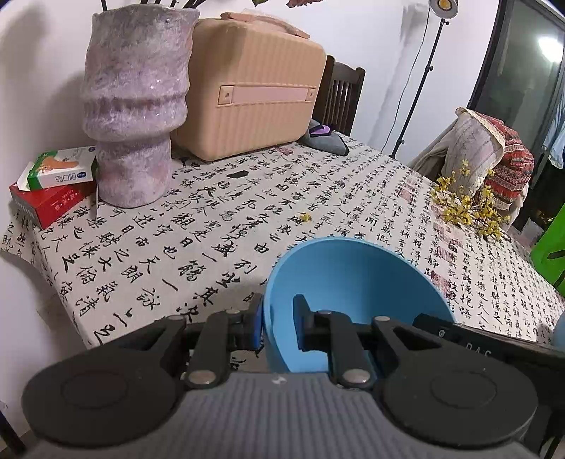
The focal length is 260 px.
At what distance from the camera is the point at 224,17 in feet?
0.949

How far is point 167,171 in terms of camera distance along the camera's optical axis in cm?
32.9

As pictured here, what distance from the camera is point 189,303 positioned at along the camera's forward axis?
229 mm

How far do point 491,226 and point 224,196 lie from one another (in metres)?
0.600

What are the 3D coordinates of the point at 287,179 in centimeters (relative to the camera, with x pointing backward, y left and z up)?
(-45.0, -1.2, 9.7)

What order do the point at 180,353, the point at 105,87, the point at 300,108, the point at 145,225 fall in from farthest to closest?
the point at 300,108 → the point at 145,225 → the point at 105,87 → the point at 180,353

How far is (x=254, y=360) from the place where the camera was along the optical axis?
0.203 meters

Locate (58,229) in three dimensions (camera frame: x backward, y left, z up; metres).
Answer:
(-0.244, 0.278, 0.007)

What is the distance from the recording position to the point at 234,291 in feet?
0.831

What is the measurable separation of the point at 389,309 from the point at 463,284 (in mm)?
241

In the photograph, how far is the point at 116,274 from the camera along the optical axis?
228 millimetres

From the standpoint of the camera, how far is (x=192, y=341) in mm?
90

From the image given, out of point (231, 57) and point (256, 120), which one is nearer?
point (231, 57)

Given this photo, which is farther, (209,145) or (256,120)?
(256,120)

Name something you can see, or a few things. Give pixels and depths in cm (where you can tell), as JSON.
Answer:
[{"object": "green-and-white box", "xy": [59, 169], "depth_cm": 24.1}, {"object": "blue bowl", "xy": [353, 282], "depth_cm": 22.1}, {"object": "mottled purple vase", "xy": [134, 105], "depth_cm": 21.8}, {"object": "table", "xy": [148, 247], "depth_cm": 26.7}, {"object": "red box", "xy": [49, 204]}, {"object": "beige hard-shell case", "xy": [254, 88], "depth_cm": 38.2}]

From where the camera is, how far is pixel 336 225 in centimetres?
37.9

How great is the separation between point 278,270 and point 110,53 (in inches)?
10.27

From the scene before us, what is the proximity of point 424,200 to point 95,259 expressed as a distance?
2.080 ft
